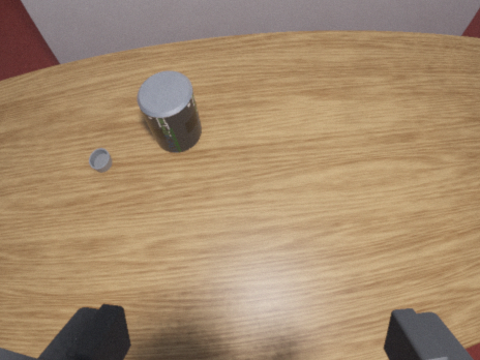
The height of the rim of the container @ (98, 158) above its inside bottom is 1.3 centimetres.
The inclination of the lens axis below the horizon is 69°.
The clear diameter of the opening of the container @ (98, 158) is 3.0 centimetres.
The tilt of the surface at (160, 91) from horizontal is 0°.
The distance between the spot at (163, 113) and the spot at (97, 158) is 17.0 centimetres.
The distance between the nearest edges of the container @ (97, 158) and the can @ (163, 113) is 7.5 centimetres.
